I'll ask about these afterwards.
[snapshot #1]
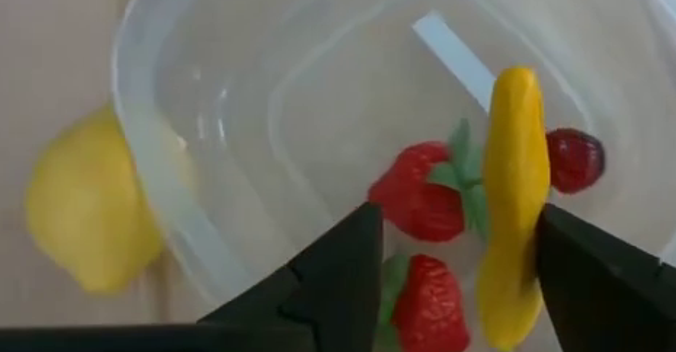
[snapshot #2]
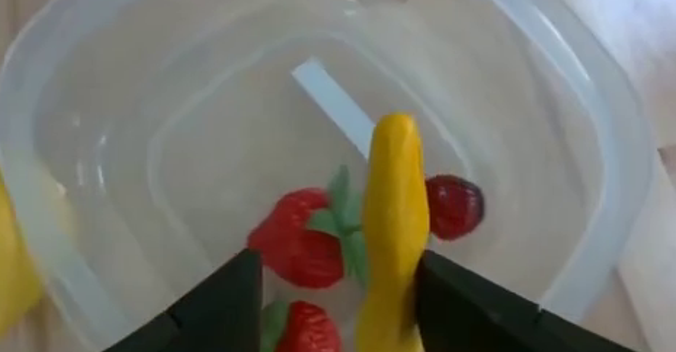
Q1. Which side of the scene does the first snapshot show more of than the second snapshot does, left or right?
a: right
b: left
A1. b: left

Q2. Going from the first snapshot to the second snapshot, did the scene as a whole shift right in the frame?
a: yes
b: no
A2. b: no

